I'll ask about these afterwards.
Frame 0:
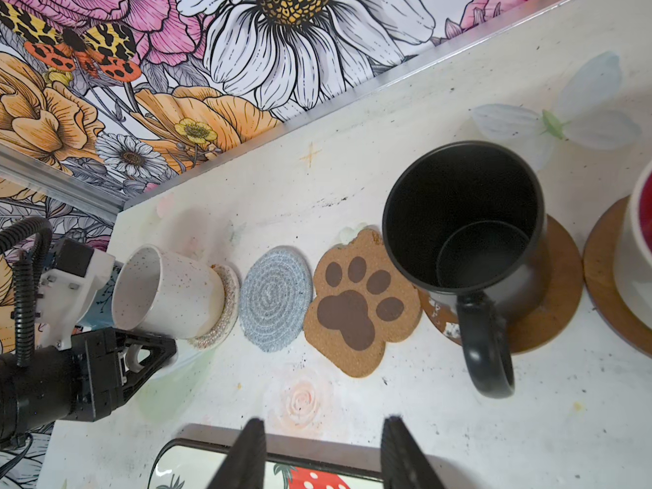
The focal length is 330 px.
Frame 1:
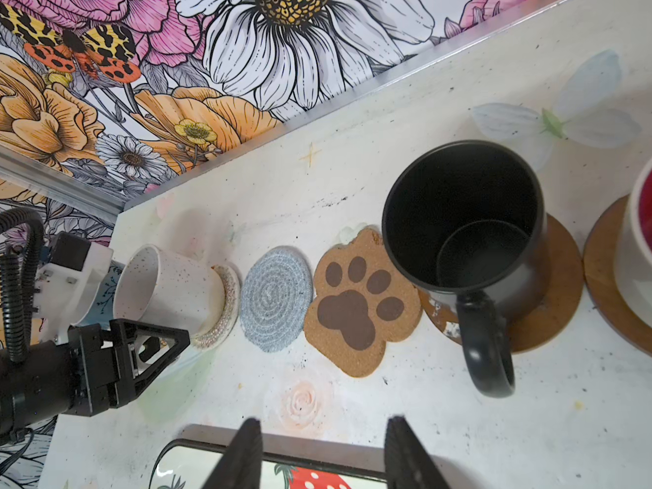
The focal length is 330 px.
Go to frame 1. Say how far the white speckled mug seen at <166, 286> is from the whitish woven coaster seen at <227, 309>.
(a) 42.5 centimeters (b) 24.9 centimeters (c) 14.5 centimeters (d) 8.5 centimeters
d
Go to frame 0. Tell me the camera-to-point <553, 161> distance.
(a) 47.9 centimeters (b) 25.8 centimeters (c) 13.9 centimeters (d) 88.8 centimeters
b
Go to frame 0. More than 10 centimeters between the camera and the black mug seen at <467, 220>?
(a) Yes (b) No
a
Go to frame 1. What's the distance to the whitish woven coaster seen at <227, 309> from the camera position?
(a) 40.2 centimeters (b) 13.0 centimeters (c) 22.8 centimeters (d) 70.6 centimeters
a
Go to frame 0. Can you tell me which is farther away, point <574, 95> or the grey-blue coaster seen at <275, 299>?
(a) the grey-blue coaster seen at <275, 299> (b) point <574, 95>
a
